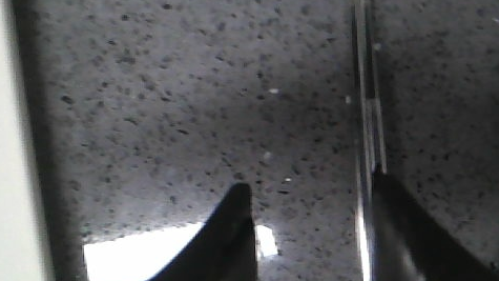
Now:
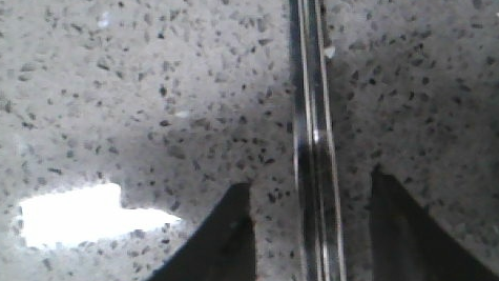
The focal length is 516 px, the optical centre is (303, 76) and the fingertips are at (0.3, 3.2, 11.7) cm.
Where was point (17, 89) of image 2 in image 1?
[159, 74]
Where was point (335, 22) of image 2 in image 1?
[381, 25]
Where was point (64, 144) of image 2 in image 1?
[190, 113]
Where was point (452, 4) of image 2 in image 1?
[462, 13]
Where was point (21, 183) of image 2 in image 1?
[158, 141]
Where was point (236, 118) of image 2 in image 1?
[311, 93]
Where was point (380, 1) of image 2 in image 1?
[412, 11]
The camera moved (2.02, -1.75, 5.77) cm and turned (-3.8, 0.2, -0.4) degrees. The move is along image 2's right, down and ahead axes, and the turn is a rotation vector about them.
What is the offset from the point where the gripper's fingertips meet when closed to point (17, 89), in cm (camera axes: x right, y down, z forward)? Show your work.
Same point in image 1: (159, 74)
Lens distortion: small
Corrected for the turn = (159, 74) rotated by (3.8, -0.2, 0.4) degrees = (157, 39)
Disparity in x = 157 − 17 = 140 px
Pixels from centre = 157 − 303 = -146 px
Depth = (focal length × move right − pixels from centre × move ahead) ÷ disparity = (516 × 2.02 − (-146) × 5.77) ÷ 140 = (1042.32 − (-842.42)) ÷ 140 = 1884.74 ÷ 140 = 13.5 cm
Right of the camera = (x − centre x) × depth ÷ focal length = (17 − 303) × 13.5 ÷ 516 = -7.5 cm
Down from the camera = (y − centre y) × depth ÷ focal length = (89 − 76) × 13.5 ÷ 516 = 0.3 cm
Offset = (right, down, depth) − fingertips = (-7.5, 0.3, 13.5) − (0.3, 3.2, 11.7) = (-7.8, -2.9, 1.8) cm
Between the fingers? no
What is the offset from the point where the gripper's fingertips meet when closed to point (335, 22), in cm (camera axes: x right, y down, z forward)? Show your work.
Same point in image 1: (381, 25)
Lens distortion: small
Corrected for the turn = (381, 25) rotated by (3.8, -0.2, 0.4) degrees = (380, -9)
Disparity in x = 380 − 335 = 45 px
Pixels from centre = 380 − 303 = 77 px
Depth = (focal length × move right − pixels from centre × move ahead) ÷ disparity = (516 × 2.02 − 77 × 5.77) ÷ 45 = (1042.32 − 444.29) ÷ 45 = 598.03 ÷ 45 = 13.3 cm
Right of the camera = (x − centre x) × depth ÷ focal length = (335 − 303) × 13.3 ÷ 516 = 0.8 cm
Down from the camera = (y − centre y) × depth ÷ focal length = (22 − 76) × 13.3 ÷ 516 = -1.4 cm
Offset = (right, down, depth) − fingertips = (0.8, -1.4, 13.3) − (0.3, 3.2, 11.7) = (0.5, -4.6, 1.6) cm
Between the fingers? no
